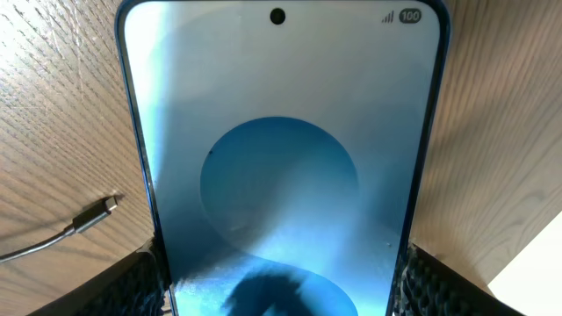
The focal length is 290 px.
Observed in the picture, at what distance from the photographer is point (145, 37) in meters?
0.066

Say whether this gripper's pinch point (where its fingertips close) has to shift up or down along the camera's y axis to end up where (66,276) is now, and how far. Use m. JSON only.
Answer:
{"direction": "down", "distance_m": 0.069}

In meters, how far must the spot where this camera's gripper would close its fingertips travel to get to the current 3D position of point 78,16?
0.122

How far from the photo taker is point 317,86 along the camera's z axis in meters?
0.070

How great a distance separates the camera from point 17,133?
141mm

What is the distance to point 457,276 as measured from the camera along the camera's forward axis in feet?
0.234

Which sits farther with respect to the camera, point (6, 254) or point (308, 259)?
point (6, 254)

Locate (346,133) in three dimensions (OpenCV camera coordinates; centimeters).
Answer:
(1.6, -0.6, 7.4)

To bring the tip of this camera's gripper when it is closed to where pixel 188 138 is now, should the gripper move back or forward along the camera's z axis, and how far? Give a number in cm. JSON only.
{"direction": "back", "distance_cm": 1.9}

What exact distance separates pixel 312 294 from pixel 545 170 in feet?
1.186

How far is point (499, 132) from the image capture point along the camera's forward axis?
0.236m

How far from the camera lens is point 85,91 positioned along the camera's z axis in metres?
0.134

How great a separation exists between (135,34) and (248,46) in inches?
1.05

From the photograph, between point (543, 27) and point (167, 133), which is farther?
point (543, 27)

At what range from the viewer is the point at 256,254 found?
89mm

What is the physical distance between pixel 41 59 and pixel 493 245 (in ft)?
2.074

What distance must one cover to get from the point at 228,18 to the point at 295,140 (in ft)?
0.108

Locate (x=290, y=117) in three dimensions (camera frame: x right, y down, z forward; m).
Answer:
(0.002, -0.011, 0.073)

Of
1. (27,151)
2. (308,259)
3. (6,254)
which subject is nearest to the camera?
(308,259)

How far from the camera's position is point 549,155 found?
0.951ft

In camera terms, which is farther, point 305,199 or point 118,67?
point 118,67

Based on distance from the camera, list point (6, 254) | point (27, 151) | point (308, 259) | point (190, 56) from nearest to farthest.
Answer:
point (190, 56), point (308, 259), point (27, 151), point (6, 254)

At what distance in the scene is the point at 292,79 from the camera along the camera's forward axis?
0.228 ft

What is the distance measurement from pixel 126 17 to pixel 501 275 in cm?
89.6

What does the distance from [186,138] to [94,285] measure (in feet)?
0.132

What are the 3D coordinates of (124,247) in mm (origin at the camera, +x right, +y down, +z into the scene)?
(-132, 74, 234)

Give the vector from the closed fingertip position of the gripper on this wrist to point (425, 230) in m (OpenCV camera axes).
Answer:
(0.183, 0.059, 0.270)
